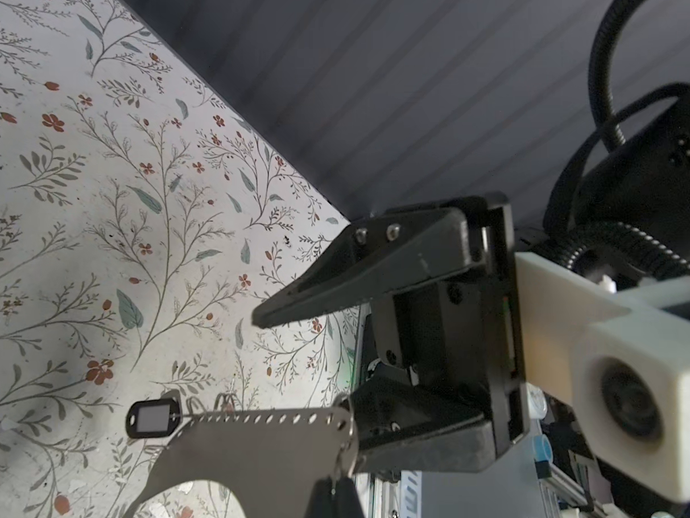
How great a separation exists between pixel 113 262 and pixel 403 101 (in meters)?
0.434

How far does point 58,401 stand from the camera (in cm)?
24.0

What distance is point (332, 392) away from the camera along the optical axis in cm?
42.8

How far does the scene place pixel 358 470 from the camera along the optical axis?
0.134 m

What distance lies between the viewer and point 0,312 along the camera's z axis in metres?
0.239

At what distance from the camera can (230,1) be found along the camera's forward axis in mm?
516

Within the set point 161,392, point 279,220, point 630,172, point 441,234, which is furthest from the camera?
point 279,220

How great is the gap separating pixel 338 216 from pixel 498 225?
0.468 metres

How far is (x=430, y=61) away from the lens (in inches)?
20.99

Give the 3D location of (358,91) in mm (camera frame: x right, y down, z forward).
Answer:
(17, -224, 569)

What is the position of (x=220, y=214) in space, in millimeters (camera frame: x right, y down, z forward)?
(-139, -45, 425)

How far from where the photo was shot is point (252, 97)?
592 mm

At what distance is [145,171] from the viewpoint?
14.84 inches

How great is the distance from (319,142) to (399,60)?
0.535 ft

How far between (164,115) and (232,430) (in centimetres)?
38.6

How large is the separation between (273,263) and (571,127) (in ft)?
1.506

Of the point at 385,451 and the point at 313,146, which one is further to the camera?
the point at 313,146

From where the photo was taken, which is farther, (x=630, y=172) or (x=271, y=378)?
(x=271, y=378)

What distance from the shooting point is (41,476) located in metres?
0.217

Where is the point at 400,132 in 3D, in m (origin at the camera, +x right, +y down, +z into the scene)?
(0.083, -0.178, 0.599)

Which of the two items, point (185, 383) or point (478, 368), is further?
point (185, 383)

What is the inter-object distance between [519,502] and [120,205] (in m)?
0.711

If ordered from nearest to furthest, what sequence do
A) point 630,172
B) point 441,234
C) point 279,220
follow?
1. point 441,234
2. point 630,172
3. point 279,220
